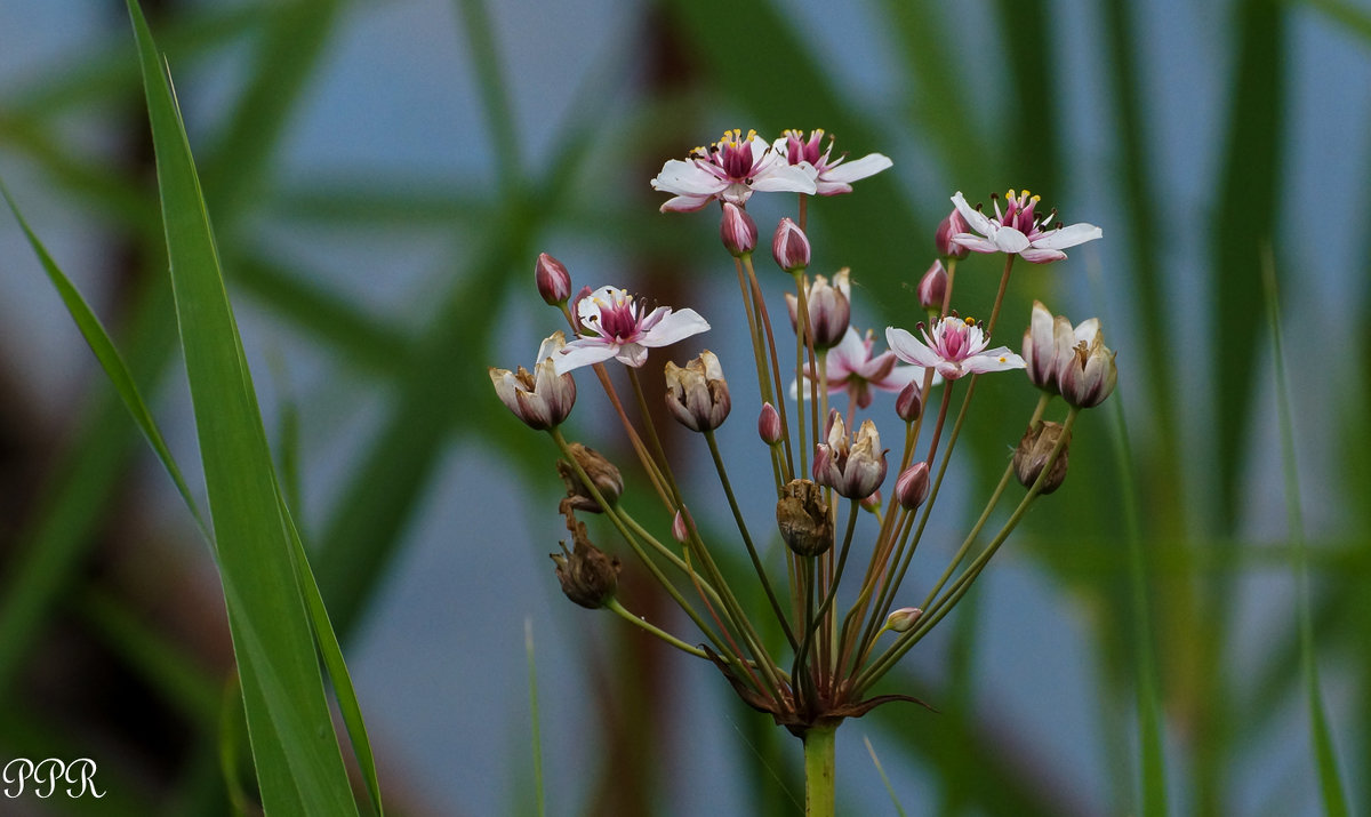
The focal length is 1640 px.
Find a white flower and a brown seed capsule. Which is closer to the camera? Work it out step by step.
White flower: at (729, 173), depth ≈ 26.3 cm
Brown seed capsule: at (585, 569), depth ≈ 23.8 cm
Comparison: 23.8 < 26.3
Closer to the camera: brown seed capsule
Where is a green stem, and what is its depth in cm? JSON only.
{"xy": [748, 537], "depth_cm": 23.1}
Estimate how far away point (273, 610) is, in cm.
23.5
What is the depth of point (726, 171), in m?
0.264
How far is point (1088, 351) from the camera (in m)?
0.246
